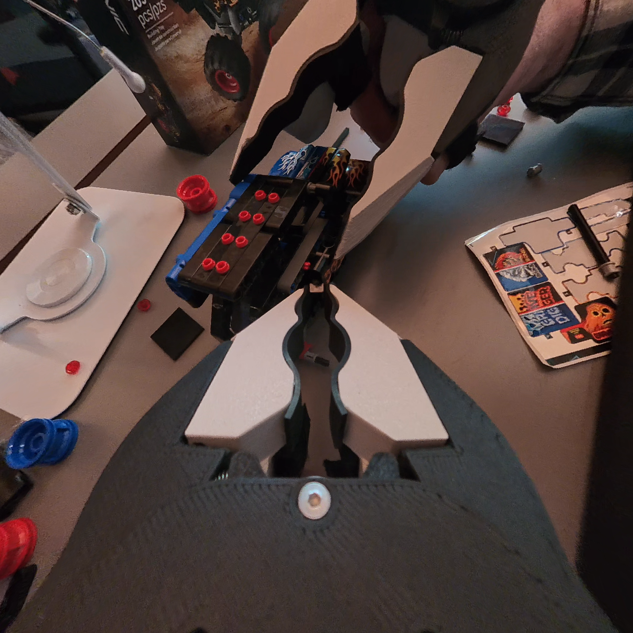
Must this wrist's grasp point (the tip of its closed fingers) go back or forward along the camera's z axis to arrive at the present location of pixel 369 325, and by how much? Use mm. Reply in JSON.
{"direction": "back", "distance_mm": 50}

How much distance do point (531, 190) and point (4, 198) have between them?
57.4 cm

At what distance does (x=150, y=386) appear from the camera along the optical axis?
0.653 feet

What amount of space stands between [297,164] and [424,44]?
85 mm

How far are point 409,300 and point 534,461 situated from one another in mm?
115

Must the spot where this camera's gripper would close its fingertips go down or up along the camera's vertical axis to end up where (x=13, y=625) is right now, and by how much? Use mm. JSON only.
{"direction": "down", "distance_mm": 61}

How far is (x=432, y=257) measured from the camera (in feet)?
0.671

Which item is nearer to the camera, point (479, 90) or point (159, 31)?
point (479, 90)

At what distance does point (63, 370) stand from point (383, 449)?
0.266 m

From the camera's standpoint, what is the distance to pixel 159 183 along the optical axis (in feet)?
0.960

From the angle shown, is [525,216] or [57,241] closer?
[525,216]

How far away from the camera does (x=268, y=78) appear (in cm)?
13.1

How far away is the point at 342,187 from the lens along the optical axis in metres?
0.167

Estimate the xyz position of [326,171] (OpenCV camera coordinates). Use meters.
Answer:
(0.007, -0.092, 0.168)

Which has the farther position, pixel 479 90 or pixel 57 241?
pixel 57 241

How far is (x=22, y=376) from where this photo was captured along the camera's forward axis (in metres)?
0.217

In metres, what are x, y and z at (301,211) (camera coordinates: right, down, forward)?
(-0.008, -0.058, 0.148)

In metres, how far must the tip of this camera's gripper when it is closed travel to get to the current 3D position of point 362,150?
0.191

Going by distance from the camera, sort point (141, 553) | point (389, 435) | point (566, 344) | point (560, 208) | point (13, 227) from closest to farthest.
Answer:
1. point (141, 553)
2. point (389, 435)
3. point (566, 344)
4. point (560, 208)
5. point (13, 227)

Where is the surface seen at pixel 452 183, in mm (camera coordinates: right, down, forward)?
(117, -114, 228)

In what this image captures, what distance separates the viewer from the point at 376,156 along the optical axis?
0.124 m

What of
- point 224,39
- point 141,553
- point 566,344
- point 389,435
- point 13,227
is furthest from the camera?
point 13,227

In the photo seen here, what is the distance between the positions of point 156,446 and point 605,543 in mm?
193

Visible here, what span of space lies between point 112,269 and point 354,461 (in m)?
0.266

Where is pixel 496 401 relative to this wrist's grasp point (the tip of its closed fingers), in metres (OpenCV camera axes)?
(0.108, 0.067, 0.008)

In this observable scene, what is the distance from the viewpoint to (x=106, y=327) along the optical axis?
0.223 metres

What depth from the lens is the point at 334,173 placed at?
164 millimetres
